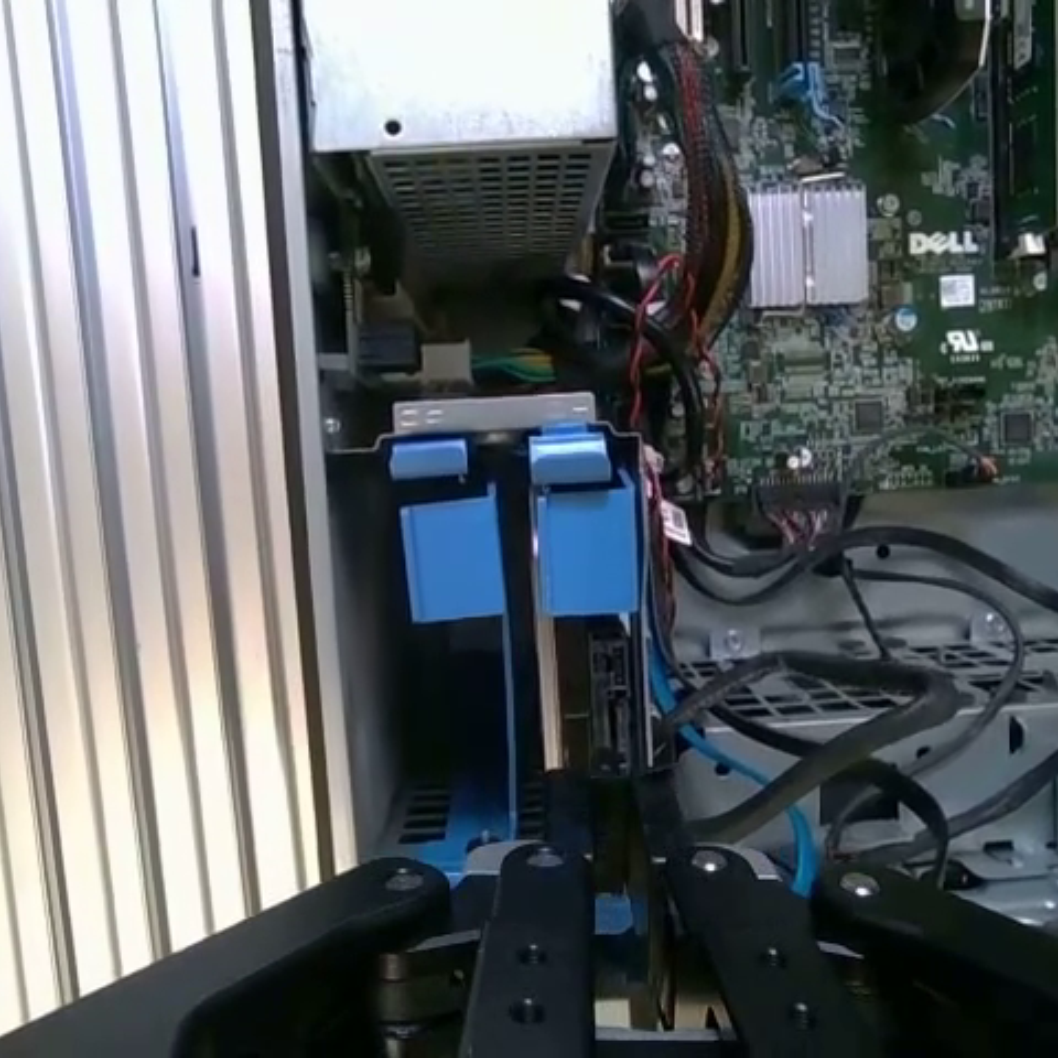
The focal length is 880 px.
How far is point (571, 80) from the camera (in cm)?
17.7
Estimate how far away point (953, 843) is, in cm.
25.9
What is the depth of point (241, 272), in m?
0.341
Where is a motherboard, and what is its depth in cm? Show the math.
Location: (966, 276)
Edges: (970, 54), (970, 483)
Span in pixels = 483 - 54 = 429 px
Physical span ≈ 14.6 cm
Depth = focal length · physical span / span in pixels = 880 · 14.6 / 429 = 29.9 cm
